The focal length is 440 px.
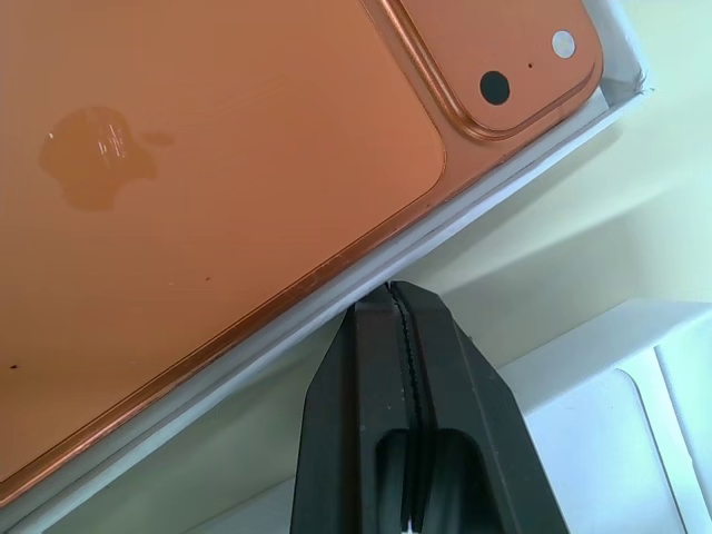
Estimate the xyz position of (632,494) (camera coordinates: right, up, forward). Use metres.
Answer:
(0.063, -0.051, 0.097)

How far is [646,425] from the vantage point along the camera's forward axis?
99 mm

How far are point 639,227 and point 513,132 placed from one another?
0.175ft

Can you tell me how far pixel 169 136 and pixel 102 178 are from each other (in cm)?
1.4

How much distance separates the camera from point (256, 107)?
0.08 meters

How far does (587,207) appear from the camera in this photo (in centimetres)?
11.1

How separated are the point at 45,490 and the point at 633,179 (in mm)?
147

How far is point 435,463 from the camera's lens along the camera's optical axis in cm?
6.1

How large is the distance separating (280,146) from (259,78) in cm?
1.3

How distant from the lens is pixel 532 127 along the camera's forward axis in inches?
3.50

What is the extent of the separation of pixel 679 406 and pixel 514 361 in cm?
3.7

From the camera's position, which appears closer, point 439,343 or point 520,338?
point 439,343

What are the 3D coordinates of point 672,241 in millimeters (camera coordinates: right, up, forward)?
(87, 7, 117)

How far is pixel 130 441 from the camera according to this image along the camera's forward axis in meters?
0.08

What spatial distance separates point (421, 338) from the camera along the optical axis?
2.82 inches

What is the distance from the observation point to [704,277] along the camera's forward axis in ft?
0.39

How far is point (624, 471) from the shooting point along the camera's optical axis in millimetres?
97

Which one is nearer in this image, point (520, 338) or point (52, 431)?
point (52, 431)

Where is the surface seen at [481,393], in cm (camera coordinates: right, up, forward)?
(1.9, -1.8, 6.4)
